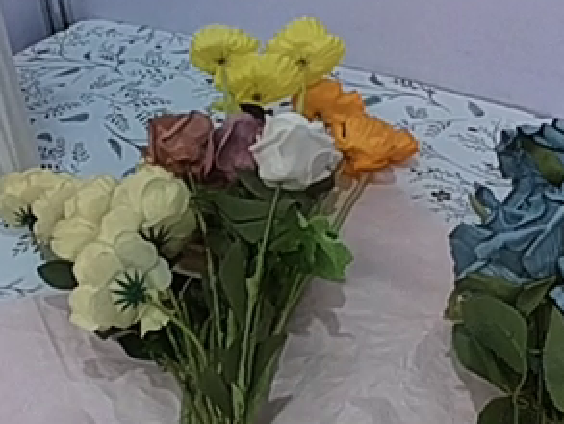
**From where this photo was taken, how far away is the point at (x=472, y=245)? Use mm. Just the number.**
335

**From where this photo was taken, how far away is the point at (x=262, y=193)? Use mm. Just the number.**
357

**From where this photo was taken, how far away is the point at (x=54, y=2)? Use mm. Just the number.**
850

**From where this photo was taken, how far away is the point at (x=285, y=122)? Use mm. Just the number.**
343

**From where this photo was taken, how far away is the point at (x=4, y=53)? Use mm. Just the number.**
455

